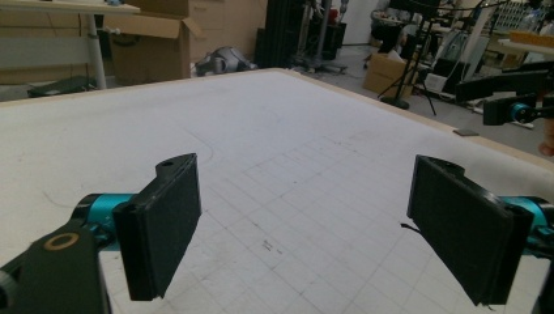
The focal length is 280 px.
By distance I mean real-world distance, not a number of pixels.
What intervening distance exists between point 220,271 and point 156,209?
12.2 centimetres

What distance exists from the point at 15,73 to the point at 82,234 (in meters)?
2.587

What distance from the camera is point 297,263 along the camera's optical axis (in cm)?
19.0

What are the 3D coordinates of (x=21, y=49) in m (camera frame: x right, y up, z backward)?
(-1.362, 0.574, -1.502)

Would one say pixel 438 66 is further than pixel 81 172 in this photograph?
Yes

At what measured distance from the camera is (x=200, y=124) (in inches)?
13.84

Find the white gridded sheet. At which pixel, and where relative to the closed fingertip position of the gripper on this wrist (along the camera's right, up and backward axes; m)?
[275, 131], offset (-0.012, 0.040, -0.250)

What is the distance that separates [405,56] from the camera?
3.055 meters

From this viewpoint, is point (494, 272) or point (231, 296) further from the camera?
point (231, 296)

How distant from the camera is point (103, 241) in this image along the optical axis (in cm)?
7.1

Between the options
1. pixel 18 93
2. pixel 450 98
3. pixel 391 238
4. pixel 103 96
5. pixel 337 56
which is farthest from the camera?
pixel 337 56

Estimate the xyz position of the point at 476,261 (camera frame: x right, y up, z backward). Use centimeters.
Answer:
(4.8, -2.5, -6.8)

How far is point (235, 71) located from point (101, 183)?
2430 millimetres

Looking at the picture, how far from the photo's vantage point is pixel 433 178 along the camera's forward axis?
0.087m

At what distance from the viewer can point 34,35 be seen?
1.528 metres

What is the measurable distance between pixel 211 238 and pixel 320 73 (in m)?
3.296

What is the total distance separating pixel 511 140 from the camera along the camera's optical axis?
2.228m

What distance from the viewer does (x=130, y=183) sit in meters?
0.236
